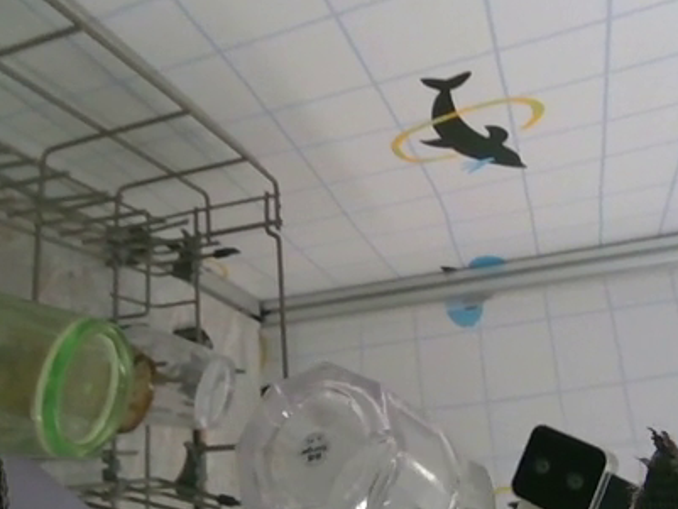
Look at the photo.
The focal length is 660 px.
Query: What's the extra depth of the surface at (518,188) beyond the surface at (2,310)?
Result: 39.8 centimeters
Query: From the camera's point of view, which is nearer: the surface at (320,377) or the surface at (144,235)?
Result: the surface at (320,377)
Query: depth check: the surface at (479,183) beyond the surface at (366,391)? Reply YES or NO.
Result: YES
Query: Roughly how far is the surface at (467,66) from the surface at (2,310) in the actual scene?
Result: 35.2 centimeters
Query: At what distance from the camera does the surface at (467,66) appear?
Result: 48.3 centimeters
